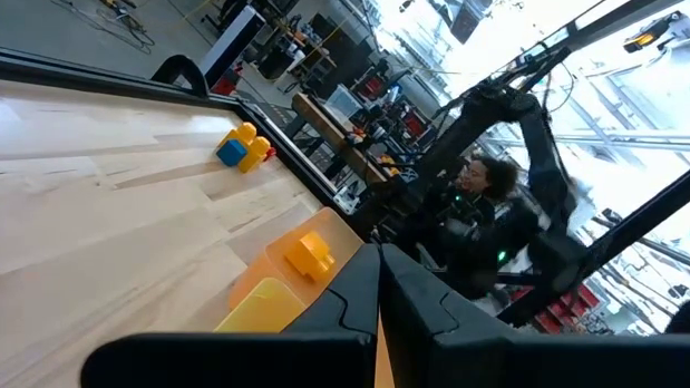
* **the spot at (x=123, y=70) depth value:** 9 feet
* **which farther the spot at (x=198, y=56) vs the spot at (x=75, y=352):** the spot at (x=198, y=56)
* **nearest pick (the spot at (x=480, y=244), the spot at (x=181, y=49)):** the spot at (x=480, y=244)
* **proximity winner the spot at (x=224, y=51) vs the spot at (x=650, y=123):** the spot at (x=224, y=51)
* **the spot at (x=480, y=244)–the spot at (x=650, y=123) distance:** 14 feet
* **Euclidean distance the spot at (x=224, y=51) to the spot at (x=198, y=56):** 6 feet
